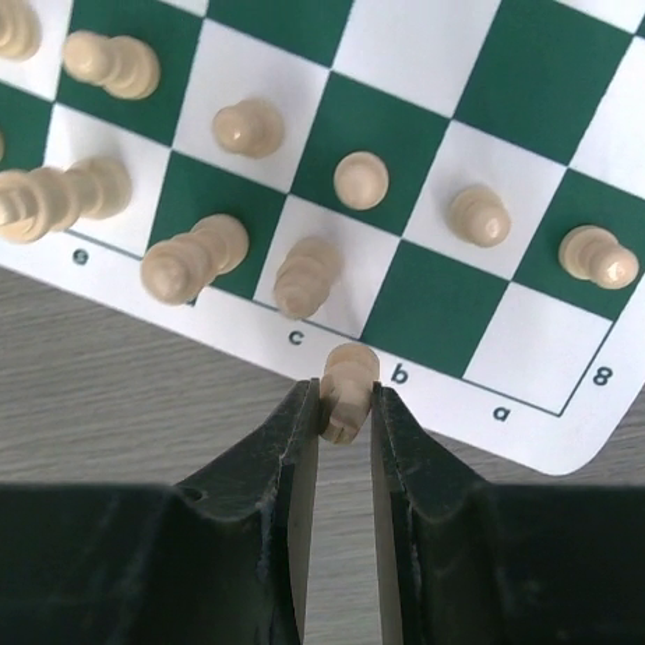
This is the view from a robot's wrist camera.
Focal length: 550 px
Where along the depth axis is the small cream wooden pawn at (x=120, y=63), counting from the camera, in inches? About 5.5 in
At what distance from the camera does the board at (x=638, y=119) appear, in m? About 0.153 m
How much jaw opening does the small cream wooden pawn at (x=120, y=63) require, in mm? About 14 mm
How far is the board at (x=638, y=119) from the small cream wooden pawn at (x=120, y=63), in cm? About 14.1 cm
